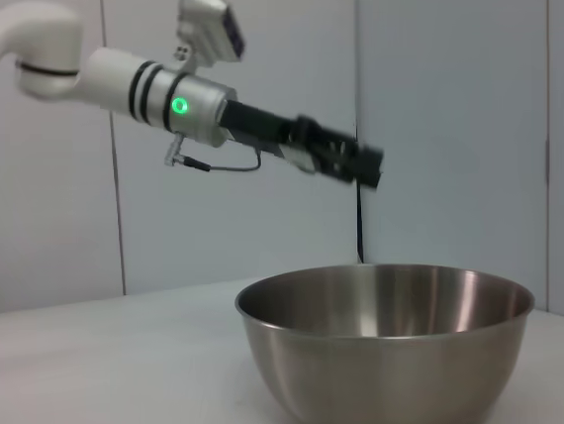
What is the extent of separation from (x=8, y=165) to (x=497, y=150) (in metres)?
0.642

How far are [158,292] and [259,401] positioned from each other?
450 mm

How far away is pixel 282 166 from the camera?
980 mm

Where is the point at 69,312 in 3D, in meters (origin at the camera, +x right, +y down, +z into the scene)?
(-0.283, 0.135, 0.812)

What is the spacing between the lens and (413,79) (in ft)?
2.949

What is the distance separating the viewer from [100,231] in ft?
2.863

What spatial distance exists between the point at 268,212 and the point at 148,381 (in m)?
0.467

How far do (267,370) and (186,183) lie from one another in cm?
53.3

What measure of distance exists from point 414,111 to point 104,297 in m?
0.535

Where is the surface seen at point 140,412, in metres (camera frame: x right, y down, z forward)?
(-0.112, 0.159, 0.479)

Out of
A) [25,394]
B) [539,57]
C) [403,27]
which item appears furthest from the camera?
[403,27]

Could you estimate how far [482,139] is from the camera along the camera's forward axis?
2.580ft

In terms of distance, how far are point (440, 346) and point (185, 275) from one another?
0.613 meters

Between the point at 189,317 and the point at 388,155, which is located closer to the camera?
the point at 189,317

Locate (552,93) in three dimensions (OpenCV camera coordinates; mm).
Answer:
(309, -135, 687)

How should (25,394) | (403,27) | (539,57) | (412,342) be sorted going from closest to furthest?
(412,342) < (25,394) < (539,57) < (403,27)

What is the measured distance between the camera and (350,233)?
104.6cm

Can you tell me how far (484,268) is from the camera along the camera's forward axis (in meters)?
0.803

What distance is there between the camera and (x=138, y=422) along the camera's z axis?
0.462m

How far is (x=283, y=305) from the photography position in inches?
21.01

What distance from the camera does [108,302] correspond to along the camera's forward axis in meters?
0.863

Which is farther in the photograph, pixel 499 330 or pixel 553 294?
pixel 553 294
